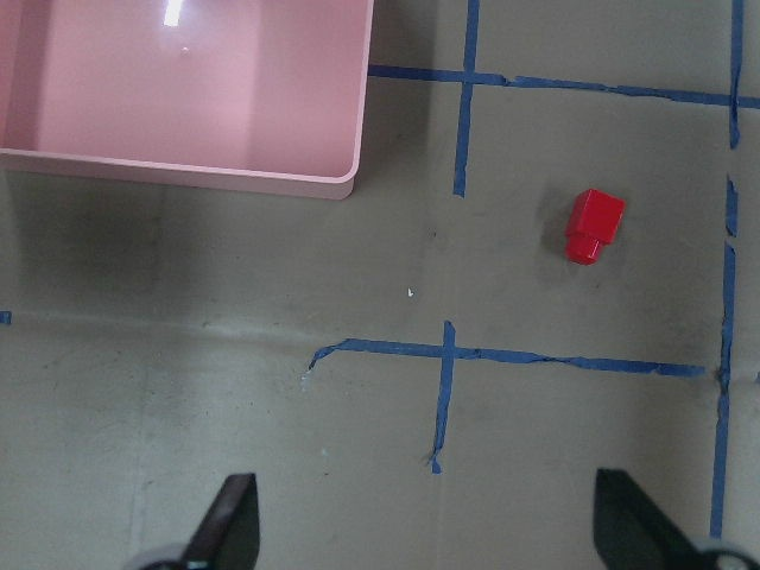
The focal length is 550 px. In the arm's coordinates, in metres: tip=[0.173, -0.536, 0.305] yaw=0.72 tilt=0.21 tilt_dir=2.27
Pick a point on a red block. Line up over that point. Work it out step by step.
Red block: at (594, 225)
Spot straight below the gripper: (397, 394)
Gap right in the picture ≈ 0.160 m
Gap up in the picture ≈ 0.136 m
Picture right, in the arm's axes = (cos(yaw), sin(yaw)) = (cos(0.72), sin(0.72)) = (0.752, 0.659)
Picture up, in the arm's axes = (-sin(yaw), cos(yaw)) = (-0.659, 0.752)
Move = gap right × picture right + gap up × picture up = 0.160 × (0.752, 0.659) + 0.136 × (-0.659, 0.752) = (0.031, 0.208) m
New position = tip + move = (0.173, -0.536) + (0.031, 0.208) = (0.204, -0.328) m
Length of the move = √(0.031² + 0.208²) = 0.210 m
Already lined up (within 0.02 m)? 0.210 ≥ 0.02, so no
